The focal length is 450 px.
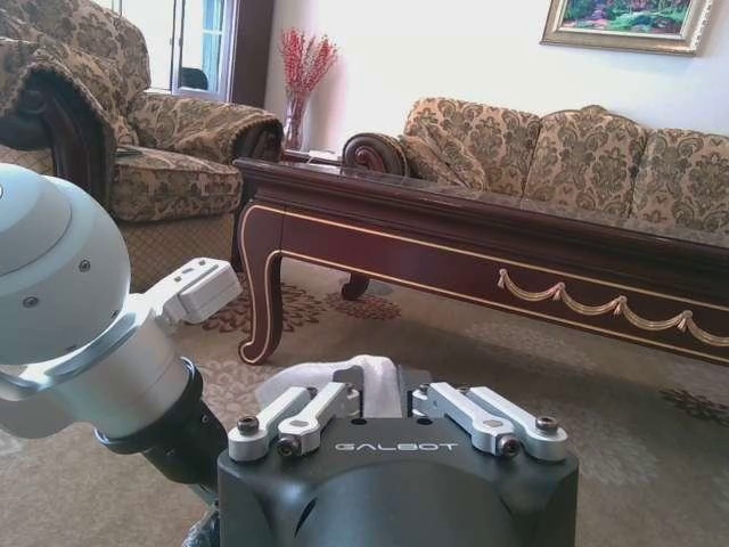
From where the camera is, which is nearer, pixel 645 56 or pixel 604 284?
pixel 604 284

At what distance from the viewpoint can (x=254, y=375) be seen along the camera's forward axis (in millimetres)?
1095

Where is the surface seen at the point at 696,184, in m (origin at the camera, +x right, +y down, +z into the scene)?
(1.658, -0.452, 2.169)

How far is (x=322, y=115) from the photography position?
3.10m

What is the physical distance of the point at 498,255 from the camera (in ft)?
2.91

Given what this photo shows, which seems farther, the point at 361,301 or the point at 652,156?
the point at 652,156

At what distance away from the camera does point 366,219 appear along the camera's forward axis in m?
0.96

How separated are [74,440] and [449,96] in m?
2.71

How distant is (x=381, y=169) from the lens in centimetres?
209.6

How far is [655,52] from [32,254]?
3.08 m

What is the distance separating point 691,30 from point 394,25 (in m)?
1.63

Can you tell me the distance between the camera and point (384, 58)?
2893 mm

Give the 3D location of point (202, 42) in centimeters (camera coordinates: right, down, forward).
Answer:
(-104.1, -155.0, 293.9)

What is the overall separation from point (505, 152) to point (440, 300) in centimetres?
103.9

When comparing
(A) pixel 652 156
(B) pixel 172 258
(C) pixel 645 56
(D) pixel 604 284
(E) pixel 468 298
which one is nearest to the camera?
(D) pixel 604 284

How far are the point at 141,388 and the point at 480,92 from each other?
2899mm

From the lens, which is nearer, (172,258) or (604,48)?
(172,258)

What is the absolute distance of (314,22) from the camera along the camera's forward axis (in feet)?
9.82

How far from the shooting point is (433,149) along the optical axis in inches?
83.97

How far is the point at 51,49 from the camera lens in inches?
56.54

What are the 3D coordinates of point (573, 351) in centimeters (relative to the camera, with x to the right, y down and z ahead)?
(78.2, 27.5, 161.8)

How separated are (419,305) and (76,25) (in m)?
1.65

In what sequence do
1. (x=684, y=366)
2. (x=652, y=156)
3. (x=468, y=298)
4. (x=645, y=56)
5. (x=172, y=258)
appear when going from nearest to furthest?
(x=468, y=298)
(x=172, y=258)
(x=684, y=366)
(x=652, y=156)
(x=645, y=56)
